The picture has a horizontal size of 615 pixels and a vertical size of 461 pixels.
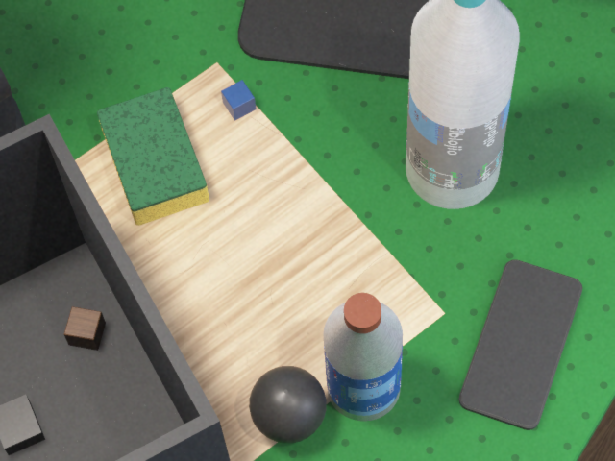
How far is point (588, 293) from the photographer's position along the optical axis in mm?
1469

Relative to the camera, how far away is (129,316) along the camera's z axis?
1.425 metres

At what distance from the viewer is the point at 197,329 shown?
1.468m

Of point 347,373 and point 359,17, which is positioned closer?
point 347,373

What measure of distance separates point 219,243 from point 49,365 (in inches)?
7.54

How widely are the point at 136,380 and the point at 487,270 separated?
1.093 feet

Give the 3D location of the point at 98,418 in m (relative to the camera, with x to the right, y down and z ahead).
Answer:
(-0.184, 0.166, 1.432)

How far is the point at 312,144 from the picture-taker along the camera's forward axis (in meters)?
1.545

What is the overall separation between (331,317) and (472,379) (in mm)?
172

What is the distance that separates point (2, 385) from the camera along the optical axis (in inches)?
57.02

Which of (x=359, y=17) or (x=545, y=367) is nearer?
(x=545, y=367)

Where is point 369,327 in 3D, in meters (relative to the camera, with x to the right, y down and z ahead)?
(0.049, 0.077, 1.276)

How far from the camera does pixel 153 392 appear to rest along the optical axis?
1.440m

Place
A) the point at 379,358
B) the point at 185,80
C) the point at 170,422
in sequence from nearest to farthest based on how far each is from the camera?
1. the point at 379,358
2. the point at 170,422
3. the point at 185,80

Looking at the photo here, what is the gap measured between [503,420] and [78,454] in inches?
14.64

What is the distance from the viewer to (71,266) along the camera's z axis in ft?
4.908

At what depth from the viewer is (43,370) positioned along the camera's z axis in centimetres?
145.3
